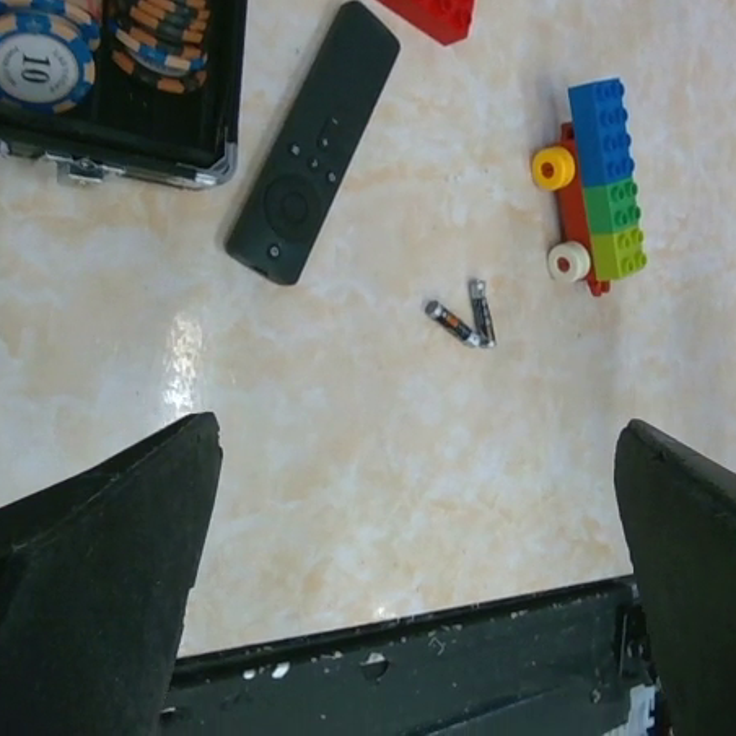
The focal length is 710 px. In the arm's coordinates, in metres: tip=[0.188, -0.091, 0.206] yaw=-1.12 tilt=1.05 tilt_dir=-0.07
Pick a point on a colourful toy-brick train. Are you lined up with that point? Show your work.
Colourful toy-brick train: at (583, 166)
Where the gripper would land, going straight down: (105, 382)
Offset right in the image ≈ 0.290 m
Offset up in the image ≈ 0.131 m
Image right, in the arm's axes = (cos(yaw), sin(yaw)) = (cos(-1.12), sin(-1.12)) = (0.436, -0.900)
Image up, in the arm's axes = (-sin(yaw), cos(yaw)) = (0.900, 0.436)
Move = offset right · image right + offset up · image up = 0.290 · (0.436, -0.900) + 0.131 · (0.900, 0.436) = (0.244, -0.204) m
Target = tip + move = (0.188, -0.091) + (0.244, -0.204) = (0.432, -0.295) m
Length of the move = √(0.244² + (-0.204)²) = 0.318 m
Lined up (within 0.02 m)? 0.318 ≥ 0.02, so no
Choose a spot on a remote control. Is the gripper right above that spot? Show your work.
Remote control: at (290, 197)
Where the gripper would land, going straight down: (105, 382)
Offset right in the image ≈ 0.082 m
Offset up in the image ≈ 0.086 m
Image right, in the arm's axes = (cos(yaw), sin(yaw)) = (cos(-1.12), sin(-1.12)) = (0.436, -0.900)
Image up, in the arm's axes = (-sin(yaw), cos(yaw)) = (0.900, 0.436)
Move = offset right · image right + offset up · image up = 0.082 · (0.436, -0.900) + 0.086 · (0.900, 0.436) = (0.113, -0.036) m
Target = tip + move = (0.188, -0.091) + (0.113, -0.036) = (0.301, -0.127) m
Length of the move = √(0.113² + (-0.036)²) = 0.119 m
Lined up (within 0.02 m)? 0.119 ≥ 0.02, so no
